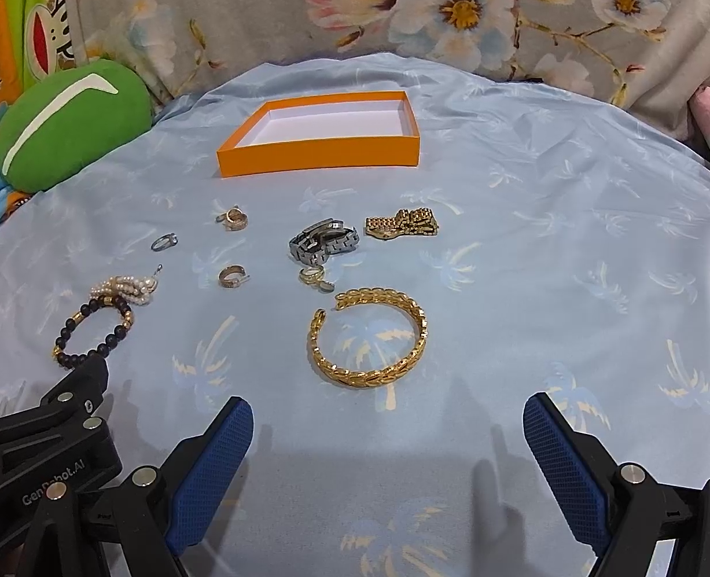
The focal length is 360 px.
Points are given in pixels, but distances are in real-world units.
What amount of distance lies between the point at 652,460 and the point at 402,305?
156 mm

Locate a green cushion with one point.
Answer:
[69, 132]

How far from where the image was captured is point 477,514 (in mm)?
109

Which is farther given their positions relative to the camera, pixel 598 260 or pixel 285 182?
pixel 285 182

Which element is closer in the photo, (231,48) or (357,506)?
(357,506)

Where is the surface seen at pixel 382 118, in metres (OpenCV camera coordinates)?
(0.034, -0.237, 0.457)

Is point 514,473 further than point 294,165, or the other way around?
point 294,165

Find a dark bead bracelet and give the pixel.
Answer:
(92, 332)

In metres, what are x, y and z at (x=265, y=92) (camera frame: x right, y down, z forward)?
(-0.161, -0.339, 0.542)

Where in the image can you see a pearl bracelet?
(124, 288)

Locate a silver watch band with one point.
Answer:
(324, 241)

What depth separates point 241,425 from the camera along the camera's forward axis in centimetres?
10.7

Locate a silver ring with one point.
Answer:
(164, 241)

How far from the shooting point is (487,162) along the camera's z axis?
344 mm

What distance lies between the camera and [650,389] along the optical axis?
135mm

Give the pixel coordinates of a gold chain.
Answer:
(403, 224)

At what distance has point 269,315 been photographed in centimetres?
19.4

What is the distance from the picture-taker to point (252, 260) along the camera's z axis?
235 mm

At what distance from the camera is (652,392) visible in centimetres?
13.4

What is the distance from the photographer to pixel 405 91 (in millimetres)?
484

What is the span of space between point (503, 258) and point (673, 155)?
1.749ft

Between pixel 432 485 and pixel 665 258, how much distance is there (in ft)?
0.892

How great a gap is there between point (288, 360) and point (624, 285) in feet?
0.728
